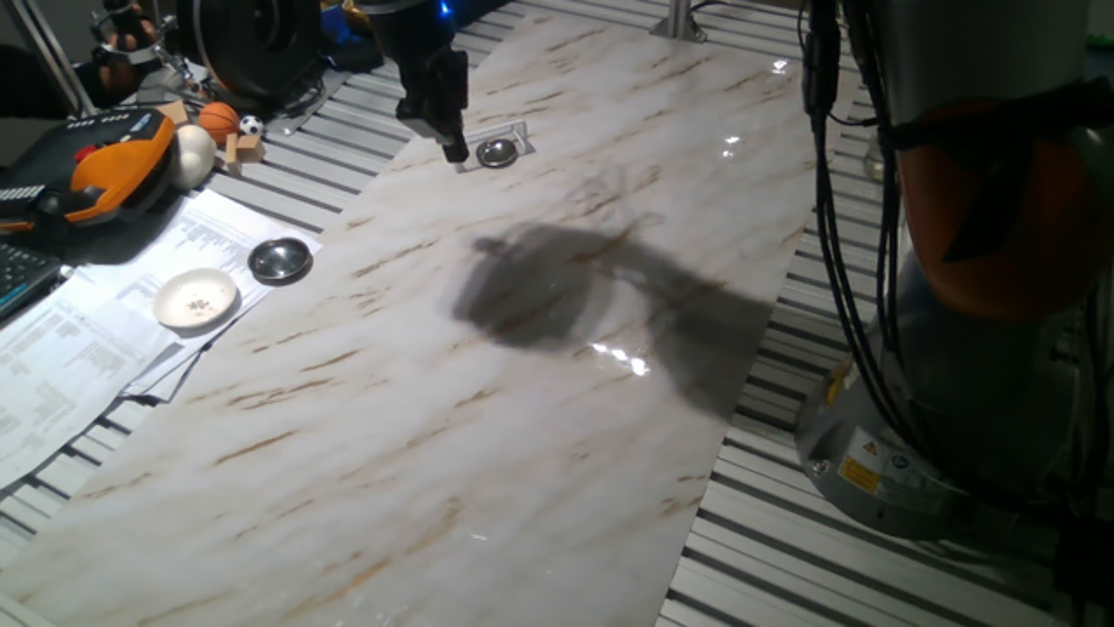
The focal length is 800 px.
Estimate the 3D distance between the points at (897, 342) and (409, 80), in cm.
49.7
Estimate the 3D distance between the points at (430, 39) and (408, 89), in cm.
5.2
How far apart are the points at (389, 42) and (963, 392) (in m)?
0.583
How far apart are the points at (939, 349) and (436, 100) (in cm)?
50.8
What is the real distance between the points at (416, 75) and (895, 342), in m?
0.490
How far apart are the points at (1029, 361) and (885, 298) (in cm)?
12.1
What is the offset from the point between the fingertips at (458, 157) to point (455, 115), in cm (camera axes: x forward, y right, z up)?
-2.9, 0.0, 3.7
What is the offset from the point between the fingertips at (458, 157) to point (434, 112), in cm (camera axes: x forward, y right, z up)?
-5.5, -1.7, 3.4
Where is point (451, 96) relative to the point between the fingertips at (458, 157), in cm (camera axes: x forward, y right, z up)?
-4.3, -0.2, 5.3
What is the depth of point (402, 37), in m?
0.724
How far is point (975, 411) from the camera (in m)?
0.659
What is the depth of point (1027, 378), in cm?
65.5
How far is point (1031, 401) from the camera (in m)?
0.666
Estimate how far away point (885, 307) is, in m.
0.700
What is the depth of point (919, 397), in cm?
67.0
